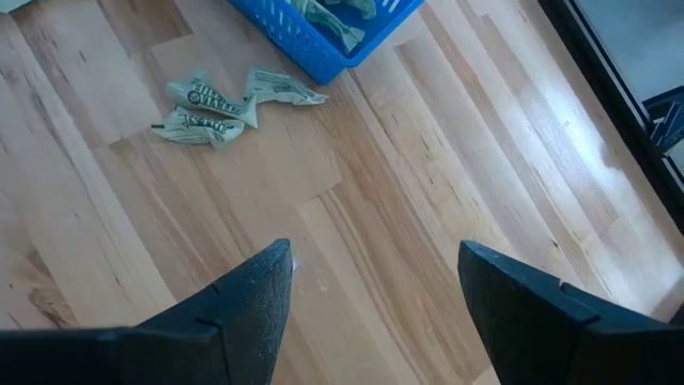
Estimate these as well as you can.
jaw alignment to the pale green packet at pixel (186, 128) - Left 11.0 centimeters, up 1.9 centimeters
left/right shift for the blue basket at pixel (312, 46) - Left 3.3 centimeters
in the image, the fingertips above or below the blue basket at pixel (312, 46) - Below
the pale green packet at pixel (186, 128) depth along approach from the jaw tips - 11.6 centimeters
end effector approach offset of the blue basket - 14.3 centimeters
